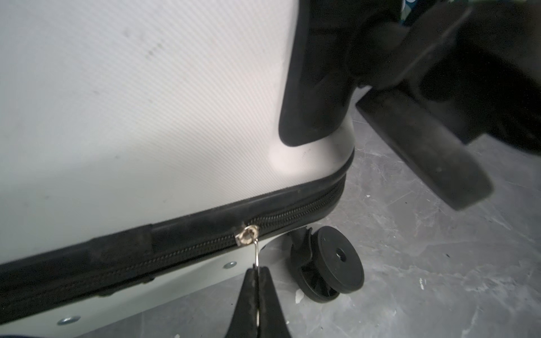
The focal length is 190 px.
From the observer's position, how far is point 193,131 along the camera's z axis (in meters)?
0.062

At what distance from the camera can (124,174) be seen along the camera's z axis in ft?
0.203

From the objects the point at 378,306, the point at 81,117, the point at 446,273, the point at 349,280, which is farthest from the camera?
the point at 446,273

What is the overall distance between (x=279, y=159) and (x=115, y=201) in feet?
0.213

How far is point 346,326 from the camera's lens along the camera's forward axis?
18.6 centimetres

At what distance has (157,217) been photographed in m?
0.082

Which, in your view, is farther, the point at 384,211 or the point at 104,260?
the point at 384,211

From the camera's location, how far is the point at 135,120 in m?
0.054

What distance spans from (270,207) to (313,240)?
0.360 feet

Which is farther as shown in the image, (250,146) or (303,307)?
(303,307)

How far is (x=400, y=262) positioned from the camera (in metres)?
0.233

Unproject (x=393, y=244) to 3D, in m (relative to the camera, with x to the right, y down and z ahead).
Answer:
(0.174, 0.092, 0.248)

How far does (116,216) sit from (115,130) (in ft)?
0.119

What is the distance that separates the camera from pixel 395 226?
26.6 cm

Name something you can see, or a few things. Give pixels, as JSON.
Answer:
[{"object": "zipper slider", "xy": [245, 235]}]

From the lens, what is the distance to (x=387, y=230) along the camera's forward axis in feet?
0.854

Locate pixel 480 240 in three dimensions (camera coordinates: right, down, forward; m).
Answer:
(0.313, 0.094, 0.269)
